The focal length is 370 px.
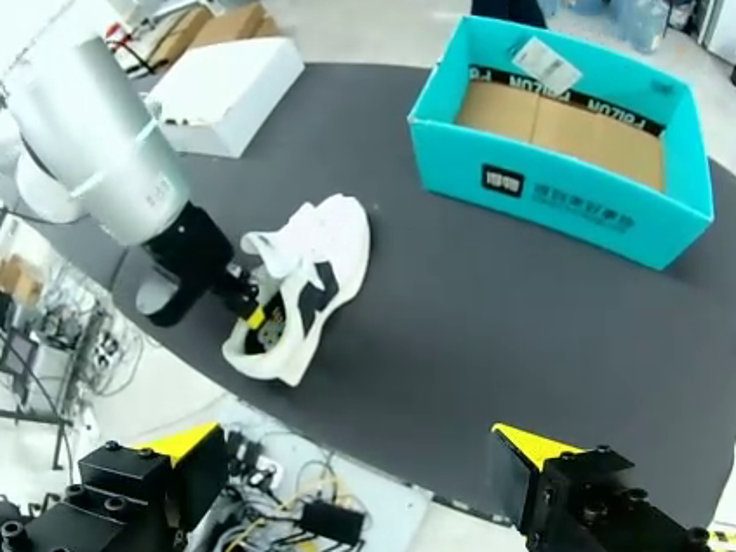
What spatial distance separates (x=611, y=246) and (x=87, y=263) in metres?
1.097

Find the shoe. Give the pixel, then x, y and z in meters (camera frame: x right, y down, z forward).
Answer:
(308, 279), at (-0.074, 0.004, 0.460)

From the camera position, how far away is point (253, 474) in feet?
3.408

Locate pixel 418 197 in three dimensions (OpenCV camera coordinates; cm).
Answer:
(7.9, -12.3, 56.5)

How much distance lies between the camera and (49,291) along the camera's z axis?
1.766 meters

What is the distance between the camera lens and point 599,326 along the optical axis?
429mm

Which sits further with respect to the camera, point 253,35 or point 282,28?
point 282,28

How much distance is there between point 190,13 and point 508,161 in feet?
10.537

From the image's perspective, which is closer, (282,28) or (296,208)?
(296,208)

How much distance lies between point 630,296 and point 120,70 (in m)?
0.643

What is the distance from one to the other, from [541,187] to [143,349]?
5.817 ft

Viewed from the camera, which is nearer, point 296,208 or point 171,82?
point 296,208

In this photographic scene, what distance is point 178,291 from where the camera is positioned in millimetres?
321

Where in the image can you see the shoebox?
(566, 152)

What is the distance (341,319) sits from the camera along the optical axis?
52.2 cm

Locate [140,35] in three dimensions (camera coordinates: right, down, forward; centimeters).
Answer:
(-316.9, -349.3, 365.3)

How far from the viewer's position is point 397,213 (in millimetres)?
564

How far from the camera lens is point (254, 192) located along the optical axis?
654 mm

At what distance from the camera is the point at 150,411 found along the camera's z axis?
139.3 centimetres
